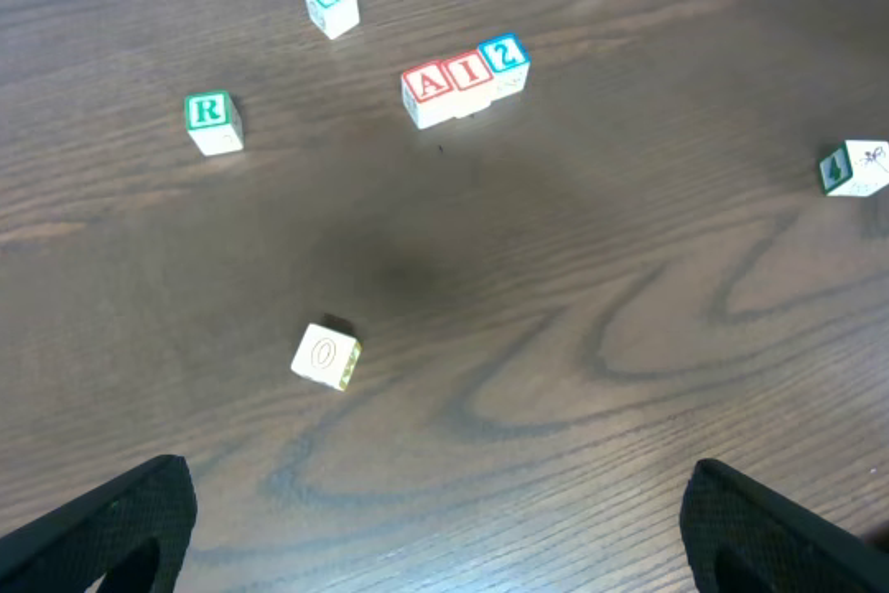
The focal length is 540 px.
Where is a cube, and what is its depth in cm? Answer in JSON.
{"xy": [860, 170], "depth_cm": 36.2}
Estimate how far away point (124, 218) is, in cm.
37.3
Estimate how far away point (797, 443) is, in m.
0.336
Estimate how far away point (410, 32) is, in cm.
42.6
